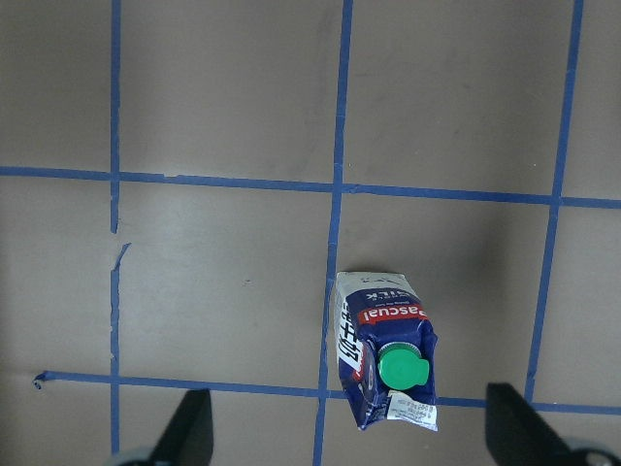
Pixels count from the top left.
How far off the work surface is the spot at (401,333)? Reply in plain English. Its height is 18.0 centimetres.
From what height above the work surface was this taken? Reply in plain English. The camera is at 49.3 centimetres.
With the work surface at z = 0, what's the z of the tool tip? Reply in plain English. I'd estimate 34.3 centimetres.
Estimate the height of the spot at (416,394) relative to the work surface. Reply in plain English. Its height is 19.3 centimetres.
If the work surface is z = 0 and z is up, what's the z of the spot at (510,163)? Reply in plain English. Its height is 0.0 centimetres.
